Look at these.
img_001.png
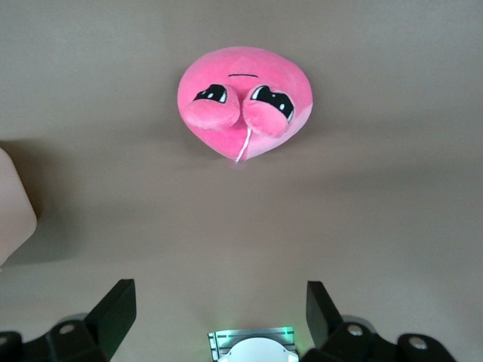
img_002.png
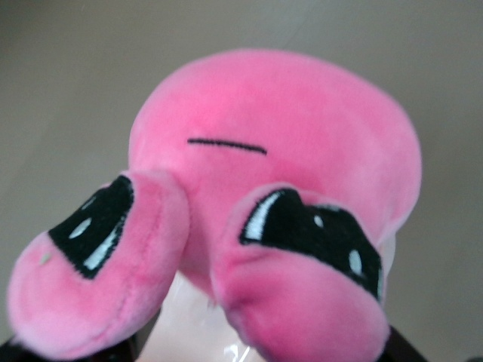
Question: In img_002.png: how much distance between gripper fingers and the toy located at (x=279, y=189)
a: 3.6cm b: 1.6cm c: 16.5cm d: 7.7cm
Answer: d

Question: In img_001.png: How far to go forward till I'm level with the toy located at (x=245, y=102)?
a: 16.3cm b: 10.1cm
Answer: a

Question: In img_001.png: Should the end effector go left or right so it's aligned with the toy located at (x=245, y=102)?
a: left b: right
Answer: b

